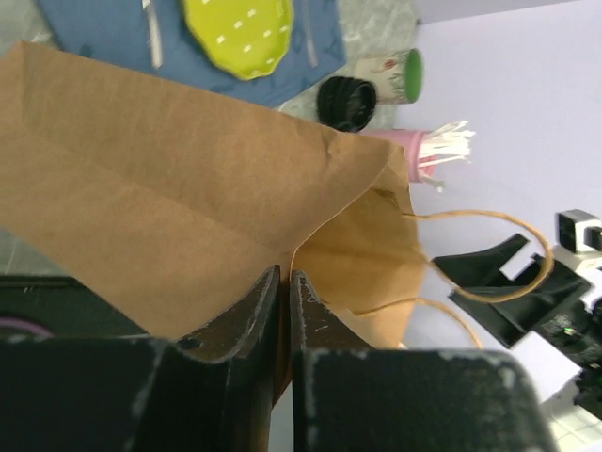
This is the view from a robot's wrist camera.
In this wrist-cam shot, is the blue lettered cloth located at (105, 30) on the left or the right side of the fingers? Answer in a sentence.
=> Measured against the claw, the blue lettered cloth located at (105, 30) lies left.
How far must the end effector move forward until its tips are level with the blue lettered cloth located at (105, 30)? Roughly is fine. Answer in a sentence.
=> The remaining forward travel before the fingers are even with the blue lettered cloth located at (105, 30) is 0.30 meters.
